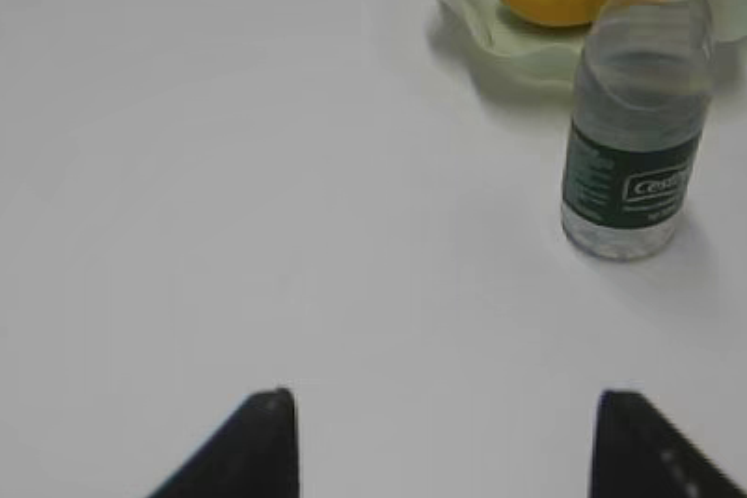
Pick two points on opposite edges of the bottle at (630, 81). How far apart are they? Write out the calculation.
True size ≈ 5.4 cm
Edge pixels: (577, 75), (708, 90)
Apparent size = sqrt((708 - 577)^2 + (90 - 75)^2) = 132 px
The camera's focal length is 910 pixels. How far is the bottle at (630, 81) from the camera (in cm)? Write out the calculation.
Distance = focal length * true size / apparent size = 910 * 5.4 / 132 = 37.2 cm
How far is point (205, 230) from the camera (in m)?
0.47
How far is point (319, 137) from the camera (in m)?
0.52
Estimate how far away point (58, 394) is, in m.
0.40
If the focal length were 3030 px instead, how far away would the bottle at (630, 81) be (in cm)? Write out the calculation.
Distance = focal length * true size / apparent size = 3030 * 5.4 / 132 = 124.0 cm
